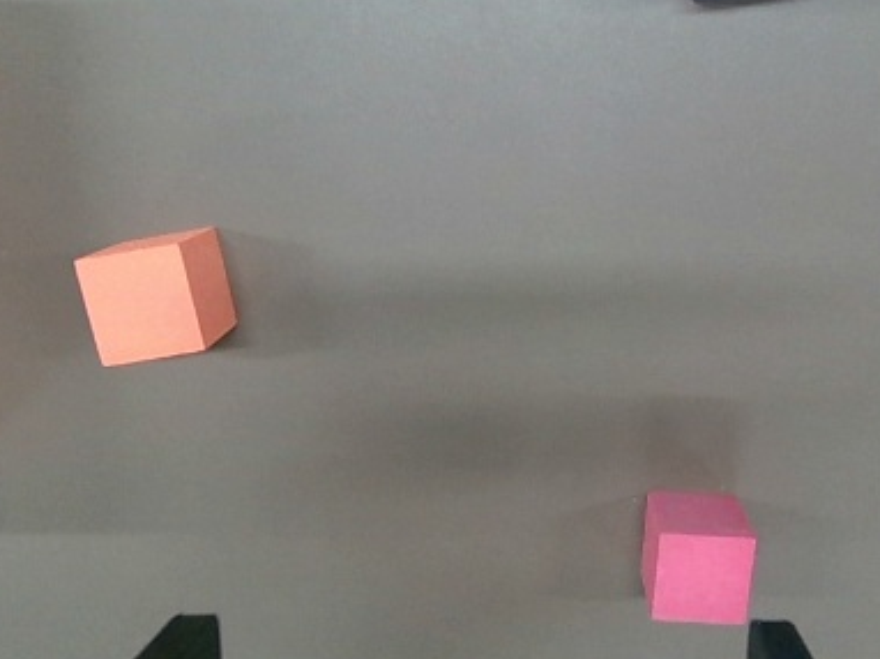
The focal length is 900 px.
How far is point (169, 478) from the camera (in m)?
0.58
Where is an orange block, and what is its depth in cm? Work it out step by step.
Location: (155, 293)
Edge pixels: (88, 313), (227, 282)
Apparent size = √((227 − 88)² + (313 − 282)²) = 142 px
Real size ≈ 7.9 cm
Depth = focal length × real size / apparent size = 900 × 7.9 / 142 = 50.1 cm
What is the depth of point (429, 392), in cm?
57.0
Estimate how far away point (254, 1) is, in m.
0.51
